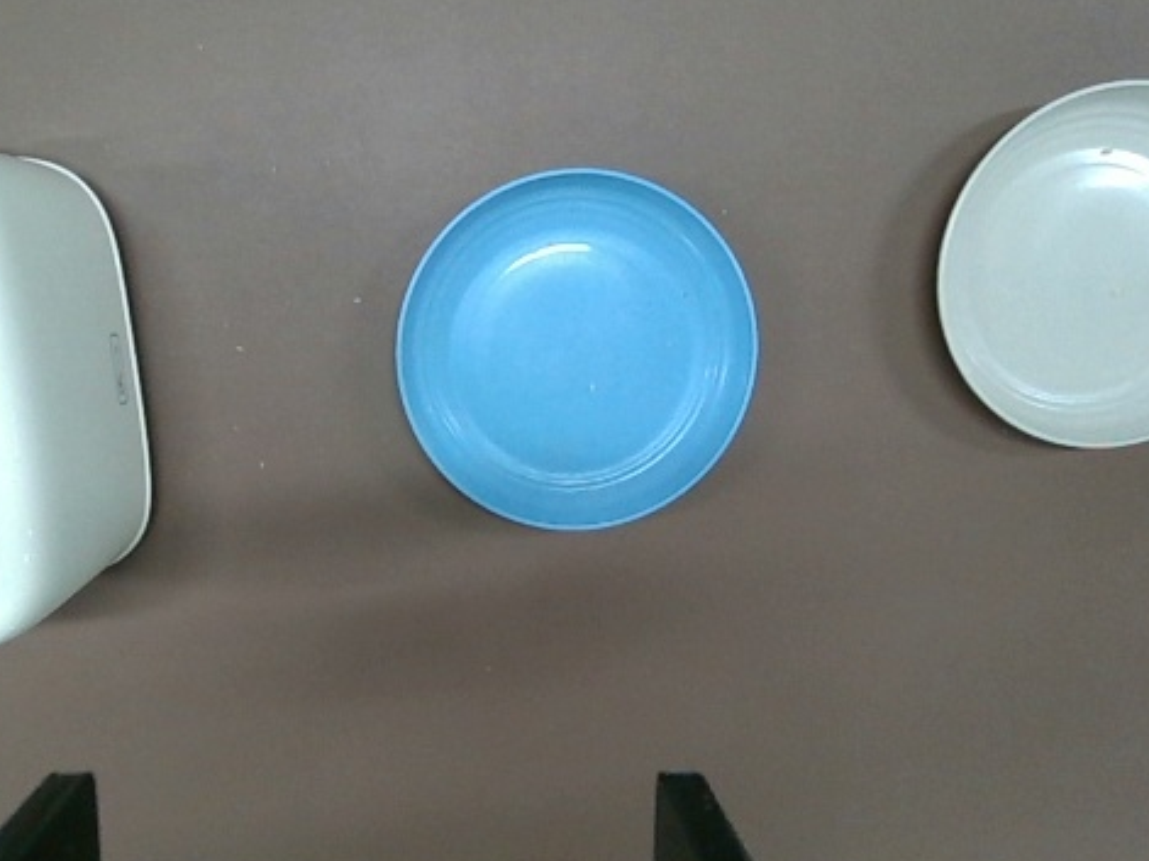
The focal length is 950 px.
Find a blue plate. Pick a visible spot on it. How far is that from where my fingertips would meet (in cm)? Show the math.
Where the fingertips would meet: at (380, 792), depth ≈ 16.4 cm
Blue plate: at (574, 320), depth ≈ 53.2 cm
Ahead = object depth - fingertip depth = 53.2 - 16.4 = 36.8 cm
Right of the fingertips ≈ 8.6 cm
Down from the fingertips ≈ -12.6 cm
Total distance = √(ahead² + right² + down²) = √(36.8² + 8.6² + (-12.6)²) = 39.8 cm
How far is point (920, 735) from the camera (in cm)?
58.3
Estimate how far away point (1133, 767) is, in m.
0.587
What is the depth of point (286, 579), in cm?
56.5
